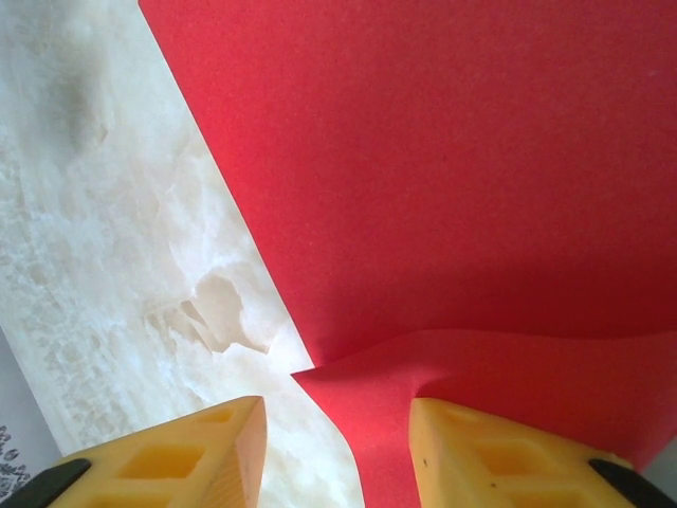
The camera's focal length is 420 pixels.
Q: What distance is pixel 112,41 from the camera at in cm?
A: 12.0 centimeters
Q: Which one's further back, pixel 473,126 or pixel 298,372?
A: Pixel 298,372
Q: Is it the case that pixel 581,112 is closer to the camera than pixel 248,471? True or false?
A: True
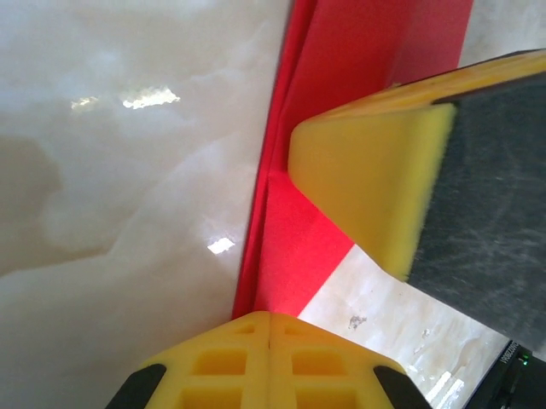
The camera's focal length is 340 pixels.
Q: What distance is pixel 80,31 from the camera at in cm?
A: 5.5 centimeters
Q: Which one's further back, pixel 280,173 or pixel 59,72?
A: Pixel 280,173
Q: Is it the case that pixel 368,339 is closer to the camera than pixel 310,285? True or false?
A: False
